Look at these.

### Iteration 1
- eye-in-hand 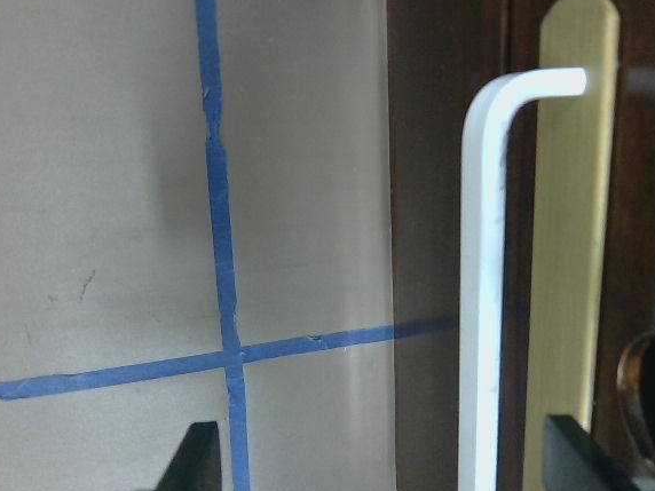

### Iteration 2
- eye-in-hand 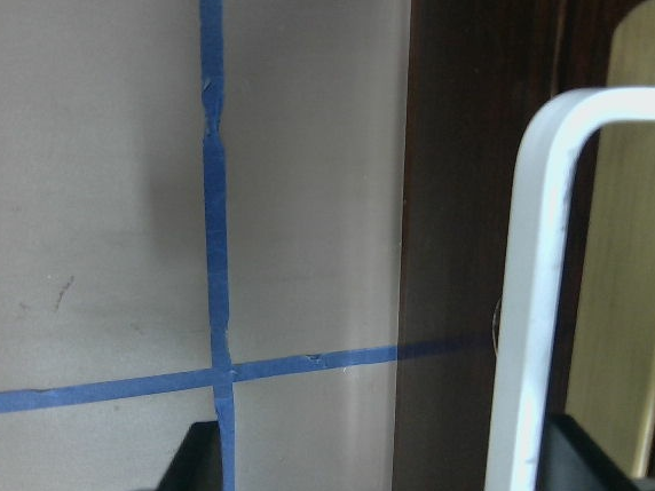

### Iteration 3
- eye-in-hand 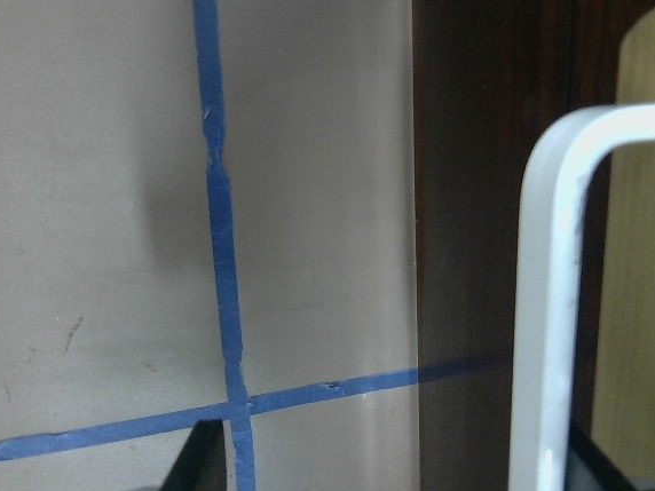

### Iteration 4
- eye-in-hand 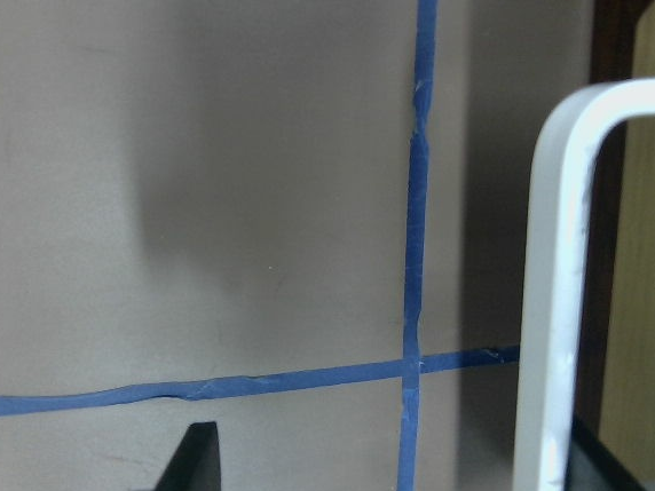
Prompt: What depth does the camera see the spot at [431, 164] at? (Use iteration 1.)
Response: Approx. 24.8 centimeters

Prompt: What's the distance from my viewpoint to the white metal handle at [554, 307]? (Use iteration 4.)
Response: Approx. 15.6 centimeters

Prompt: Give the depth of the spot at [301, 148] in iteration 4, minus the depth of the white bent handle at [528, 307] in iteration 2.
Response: 11.7 centimeters

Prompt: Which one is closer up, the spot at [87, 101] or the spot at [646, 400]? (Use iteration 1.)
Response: The spot at [646, 400]

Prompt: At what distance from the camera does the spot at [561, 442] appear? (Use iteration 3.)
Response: Approx. 12.7 centimeters

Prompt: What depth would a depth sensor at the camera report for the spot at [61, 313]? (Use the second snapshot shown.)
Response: Approx. 25.1 centimeters

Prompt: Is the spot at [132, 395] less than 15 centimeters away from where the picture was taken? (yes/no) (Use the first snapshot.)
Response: No

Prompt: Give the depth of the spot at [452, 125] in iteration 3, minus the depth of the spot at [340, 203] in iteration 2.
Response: -5.3 centimeters

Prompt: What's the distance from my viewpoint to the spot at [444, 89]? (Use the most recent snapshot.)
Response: Approx. 26.1 centimeters

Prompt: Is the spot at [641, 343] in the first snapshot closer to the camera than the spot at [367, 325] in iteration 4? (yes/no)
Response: Yes

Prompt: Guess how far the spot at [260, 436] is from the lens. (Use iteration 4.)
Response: Approx. 27.8 centimeters

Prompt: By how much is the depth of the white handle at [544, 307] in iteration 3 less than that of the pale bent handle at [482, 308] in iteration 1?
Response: 2.8 centimeters

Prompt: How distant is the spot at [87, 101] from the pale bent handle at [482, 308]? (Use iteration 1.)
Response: Approx. 21.1 centimeters

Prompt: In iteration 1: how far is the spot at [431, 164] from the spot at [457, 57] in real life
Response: Approx. 5.2 centimeters

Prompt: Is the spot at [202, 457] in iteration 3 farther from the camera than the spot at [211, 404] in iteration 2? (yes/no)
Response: No

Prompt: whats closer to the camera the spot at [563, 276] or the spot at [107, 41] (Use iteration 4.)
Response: The spot at [563, 276]

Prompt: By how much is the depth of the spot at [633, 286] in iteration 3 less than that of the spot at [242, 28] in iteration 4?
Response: 10.4 centimeters

